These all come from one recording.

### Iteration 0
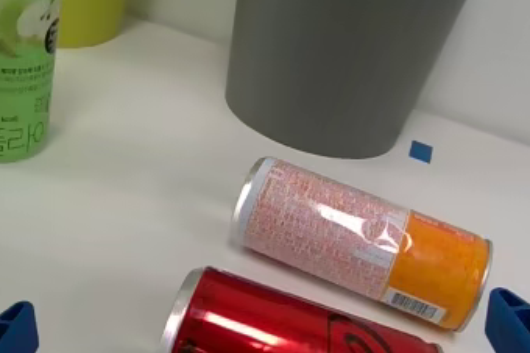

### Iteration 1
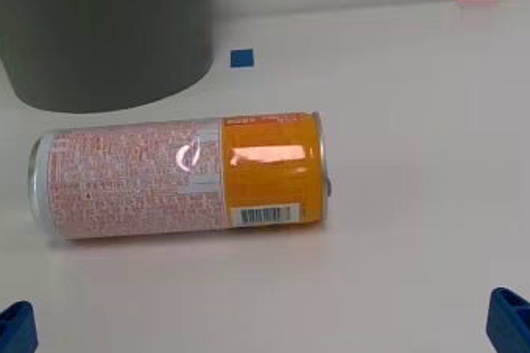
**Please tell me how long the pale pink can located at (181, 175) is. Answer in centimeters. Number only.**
13.1

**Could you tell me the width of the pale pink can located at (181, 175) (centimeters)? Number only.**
5.1

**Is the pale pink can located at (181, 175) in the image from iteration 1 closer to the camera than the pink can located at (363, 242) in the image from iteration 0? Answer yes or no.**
Yes

